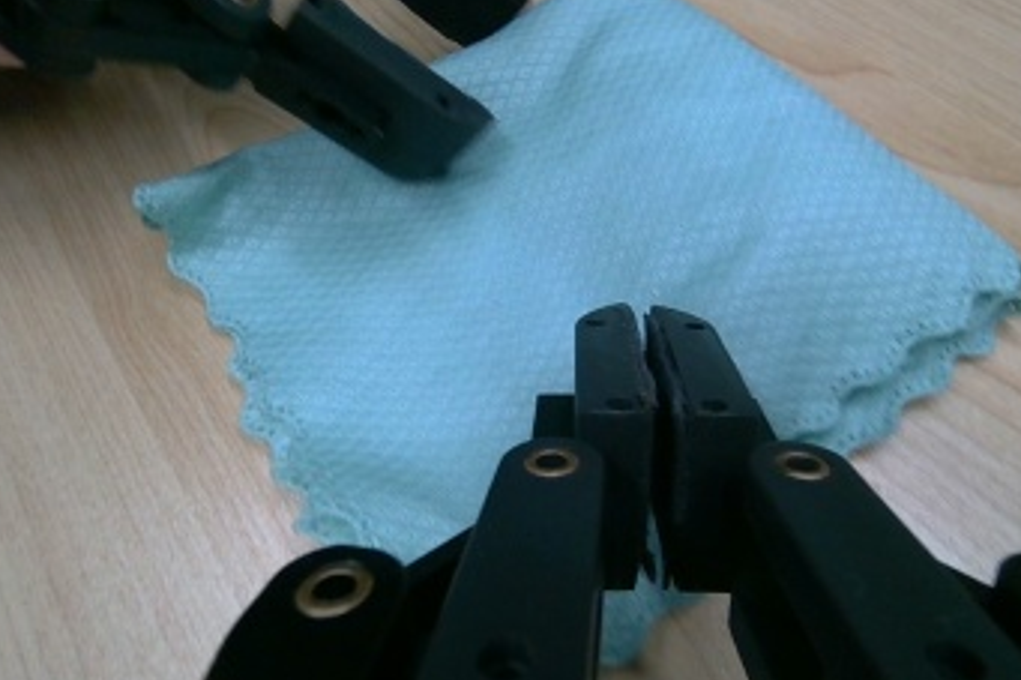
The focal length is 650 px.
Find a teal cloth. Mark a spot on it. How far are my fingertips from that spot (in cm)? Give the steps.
Where the fingertips would meet: pixel (637, 379), depth ~ 11.2 cm
Teal cloth: pixel (669, 184), depth ~ 13.3 cm
Forward = object depth - fingertip depth = 13.3 - 11.2 = 2.1 cm
Right of the fingertips ~ 0.8 cm
Down from the fingertips ~ -3.9 cm
Distance = sqrt(forward**2 + right**2 + down**2) = sqrt(2.1**2 + 0.8**2 + (-3.9)**2) = 4.5 cm
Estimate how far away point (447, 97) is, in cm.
12.7
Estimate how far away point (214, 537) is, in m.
0.111
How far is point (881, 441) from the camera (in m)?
0.111
